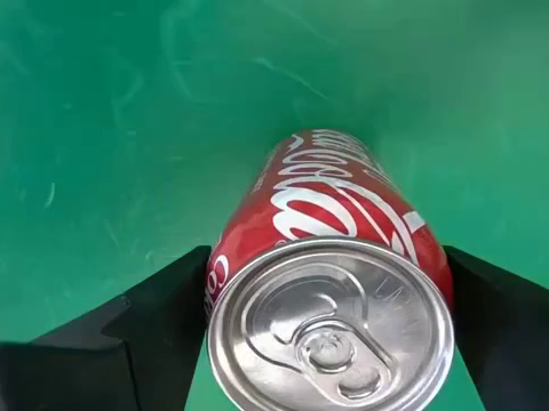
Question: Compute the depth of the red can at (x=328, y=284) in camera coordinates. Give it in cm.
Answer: 8.1

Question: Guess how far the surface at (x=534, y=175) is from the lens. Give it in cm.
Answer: 18.4

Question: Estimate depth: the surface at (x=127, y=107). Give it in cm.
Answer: 19.0

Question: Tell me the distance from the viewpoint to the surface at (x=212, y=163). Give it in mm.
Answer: 199

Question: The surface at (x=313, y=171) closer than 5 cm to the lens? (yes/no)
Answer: no

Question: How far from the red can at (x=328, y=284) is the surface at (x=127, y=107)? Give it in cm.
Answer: 15.4

